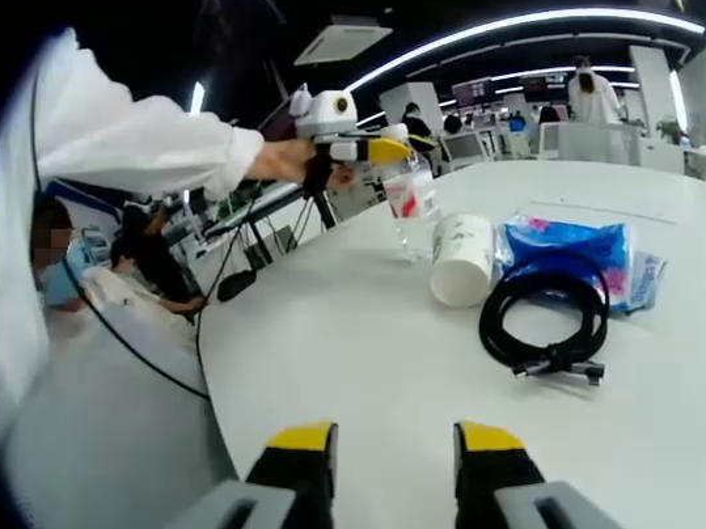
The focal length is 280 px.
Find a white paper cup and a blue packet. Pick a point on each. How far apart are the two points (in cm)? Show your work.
White paper cup: at (463, 261), depth ≈ 21.9 cm
Blue packet: at (571, 244), depth ≈ 20.6 cm
Difference across the image ≈ 10.6 cm
Depth difference = 21.9 − 20.6 = 1.3 cm
Distance = √(difference across the image² + depth difference²) = √(10.6² + 1.3²) = 10.7 cm
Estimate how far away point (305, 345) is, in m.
0.27
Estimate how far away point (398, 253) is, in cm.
40.3
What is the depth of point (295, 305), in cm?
36.0
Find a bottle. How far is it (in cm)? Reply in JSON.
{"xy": [411, 207], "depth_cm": 30.5}
